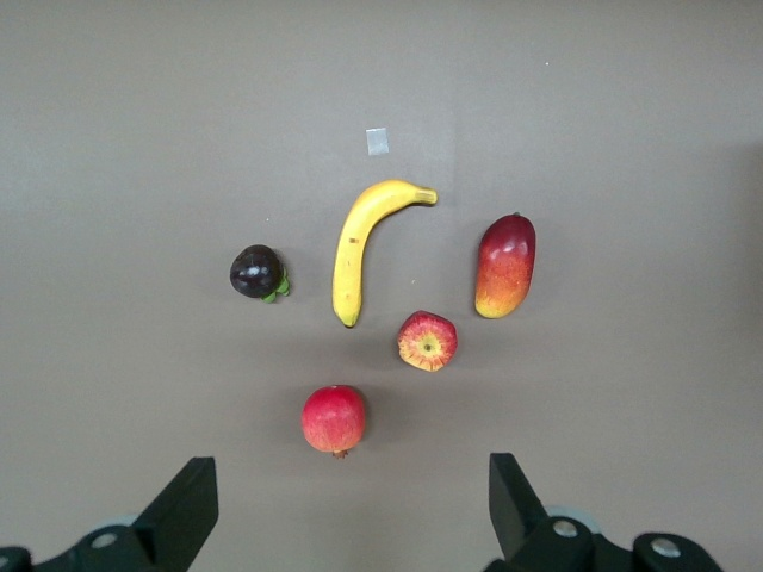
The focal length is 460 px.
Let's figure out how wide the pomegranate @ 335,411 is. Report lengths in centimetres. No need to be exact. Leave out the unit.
7
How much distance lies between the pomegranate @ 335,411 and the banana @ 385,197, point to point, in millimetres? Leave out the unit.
252
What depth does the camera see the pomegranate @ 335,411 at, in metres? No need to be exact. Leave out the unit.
0.53
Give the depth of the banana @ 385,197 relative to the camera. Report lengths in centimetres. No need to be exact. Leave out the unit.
53
